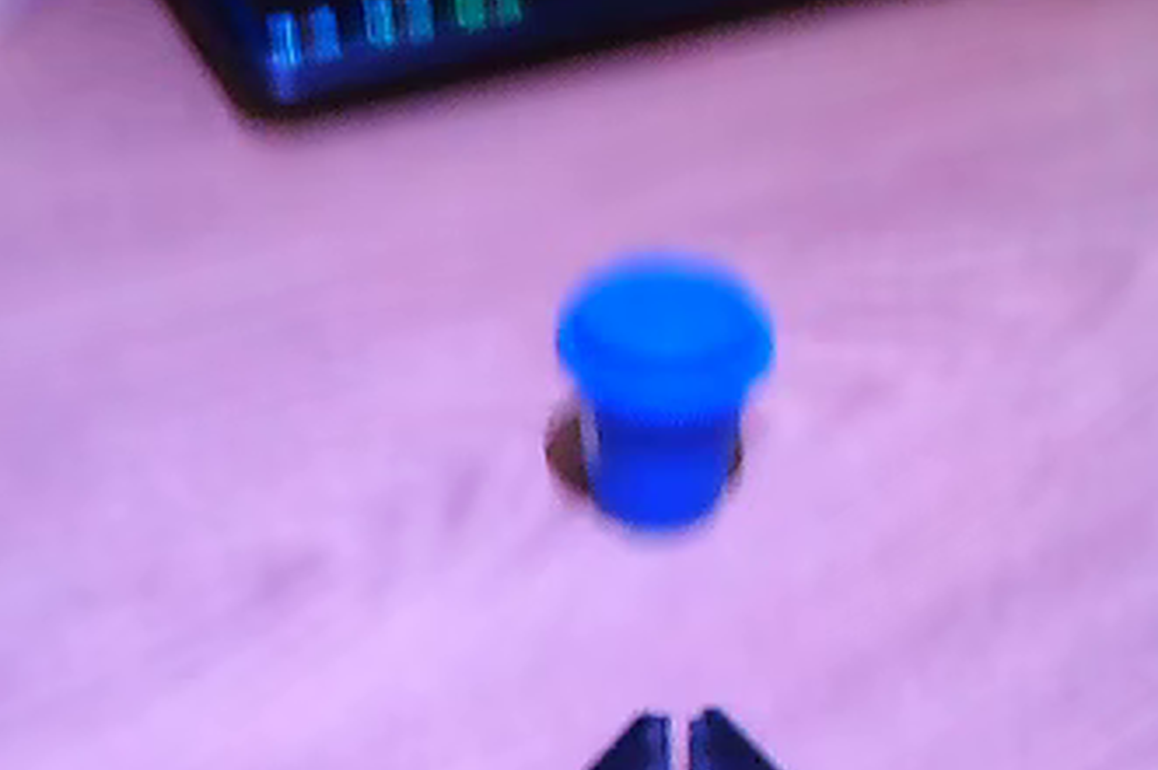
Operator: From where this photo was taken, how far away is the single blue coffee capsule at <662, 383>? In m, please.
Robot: 0.252 m
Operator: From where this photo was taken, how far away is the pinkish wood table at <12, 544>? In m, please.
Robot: 0.276 m
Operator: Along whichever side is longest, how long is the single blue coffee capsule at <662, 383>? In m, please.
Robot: 0.048 m
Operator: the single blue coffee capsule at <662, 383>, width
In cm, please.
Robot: 2.8 cm
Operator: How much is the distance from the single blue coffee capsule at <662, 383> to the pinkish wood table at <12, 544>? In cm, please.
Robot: 11.8 cm
